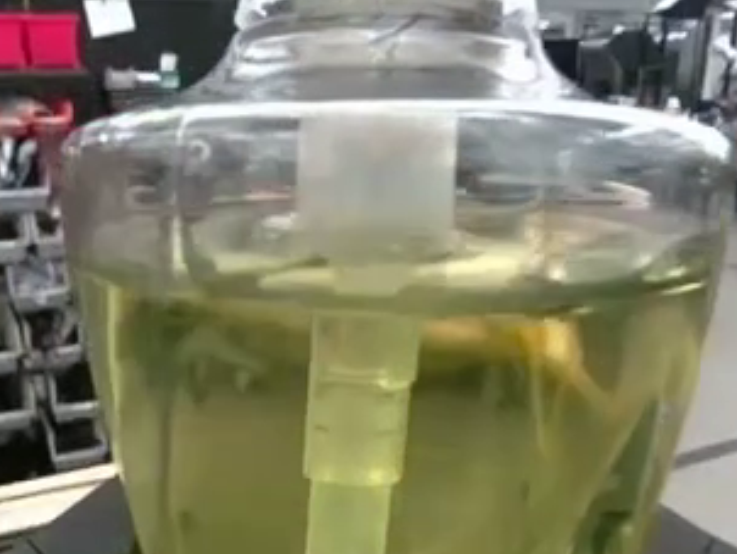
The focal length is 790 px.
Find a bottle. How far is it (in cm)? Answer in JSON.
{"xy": [394, 242], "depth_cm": 5.9}
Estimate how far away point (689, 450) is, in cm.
258.3
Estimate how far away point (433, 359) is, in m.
0.06
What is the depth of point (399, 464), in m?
0.06
